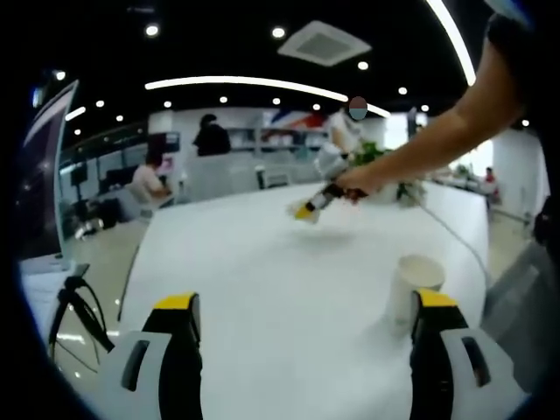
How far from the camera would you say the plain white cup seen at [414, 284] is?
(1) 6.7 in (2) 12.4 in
1
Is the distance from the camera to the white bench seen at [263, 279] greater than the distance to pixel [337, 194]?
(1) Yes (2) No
2
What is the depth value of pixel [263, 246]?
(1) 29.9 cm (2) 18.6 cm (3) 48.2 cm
3
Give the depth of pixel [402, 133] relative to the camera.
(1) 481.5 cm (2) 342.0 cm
1
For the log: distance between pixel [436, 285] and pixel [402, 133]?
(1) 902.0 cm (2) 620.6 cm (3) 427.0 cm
2
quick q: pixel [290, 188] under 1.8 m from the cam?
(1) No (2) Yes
2
